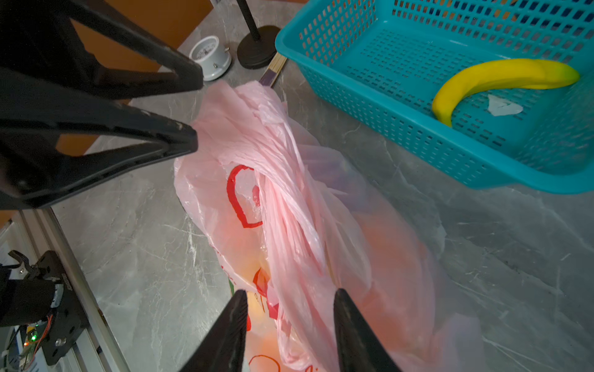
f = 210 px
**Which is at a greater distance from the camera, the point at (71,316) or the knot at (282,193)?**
the point at (71,316)

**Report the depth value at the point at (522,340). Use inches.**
7.7in

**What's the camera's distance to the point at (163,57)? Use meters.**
0.108m

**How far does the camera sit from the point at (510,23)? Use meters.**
0.278m

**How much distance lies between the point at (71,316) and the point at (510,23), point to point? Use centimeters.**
77.0cm

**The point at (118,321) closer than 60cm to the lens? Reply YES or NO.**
YES

